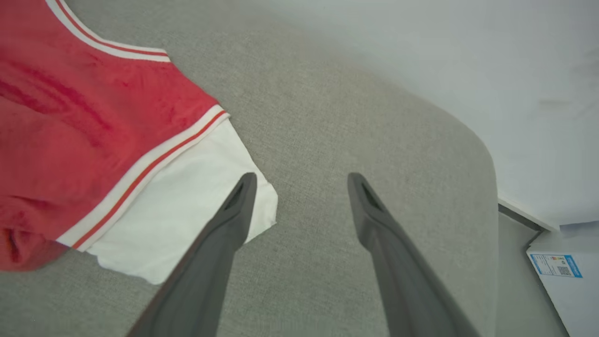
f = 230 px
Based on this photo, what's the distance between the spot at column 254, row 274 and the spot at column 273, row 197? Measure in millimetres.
approximately 67 mm
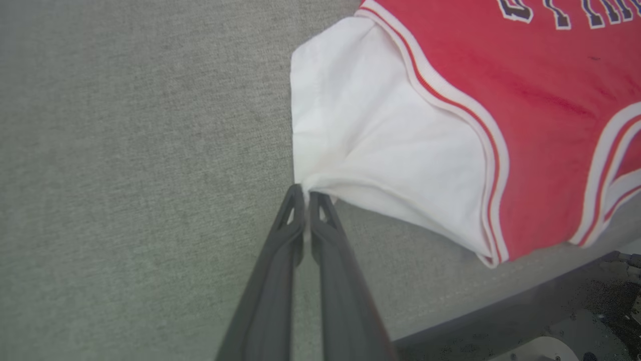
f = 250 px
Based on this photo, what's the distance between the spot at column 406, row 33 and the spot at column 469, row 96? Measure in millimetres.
approximately 50 mm
